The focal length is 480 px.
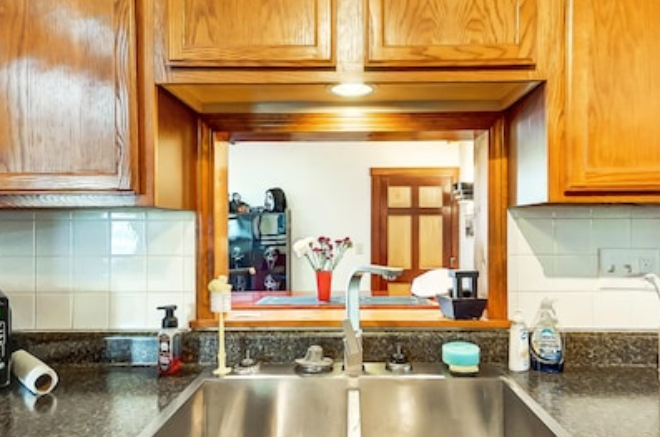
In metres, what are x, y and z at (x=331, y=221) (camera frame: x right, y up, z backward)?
(0.03, -0.05, -5.52)

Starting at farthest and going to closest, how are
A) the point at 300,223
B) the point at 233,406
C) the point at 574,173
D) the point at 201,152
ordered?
the point at 300,223
the point at 201,152
the point at 233,406
the point at 574,173

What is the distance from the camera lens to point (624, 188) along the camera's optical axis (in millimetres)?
1027

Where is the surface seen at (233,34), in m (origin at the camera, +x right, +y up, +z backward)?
(-0.21, 0.41, -1.09)

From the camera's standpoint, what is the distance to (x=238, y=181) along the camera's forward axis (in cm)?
561

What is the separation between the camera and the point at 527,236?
4.56 ft

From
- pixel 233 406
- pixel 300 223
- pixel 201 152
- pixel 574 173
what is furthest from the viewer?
pixel 300 223

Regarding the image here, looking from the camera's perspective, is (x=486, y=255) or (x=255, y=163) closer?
(x=486, y=255)

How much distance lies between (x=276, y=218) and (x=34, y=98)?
13.9ft

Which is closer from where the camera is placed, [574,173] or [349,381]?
[574,173]

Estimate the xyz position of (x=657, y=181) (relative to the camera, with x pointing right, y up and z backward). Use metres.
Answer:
(0.71, 0.08, -1.02)

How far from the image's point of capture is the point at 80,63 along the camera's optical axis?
3.63 ft

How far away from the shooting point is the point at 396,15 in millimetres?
1074

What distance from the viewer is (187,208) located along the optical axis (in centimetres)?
139

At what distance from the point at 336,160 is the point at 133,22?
4.45 m

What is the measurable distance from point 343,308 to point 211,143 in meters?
0.74

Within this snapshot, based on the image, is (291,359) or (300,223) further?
(300,223)

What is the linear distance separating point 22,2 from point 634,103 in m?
1.36

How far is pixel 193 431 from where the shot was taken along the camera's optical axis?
1113 millimetres

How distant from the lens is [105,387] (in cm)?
122

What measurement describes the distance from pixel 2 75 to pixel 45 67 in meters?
0.10

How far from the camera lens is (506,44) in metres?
1.06

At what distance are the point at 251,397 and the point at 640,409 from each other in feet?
3.01
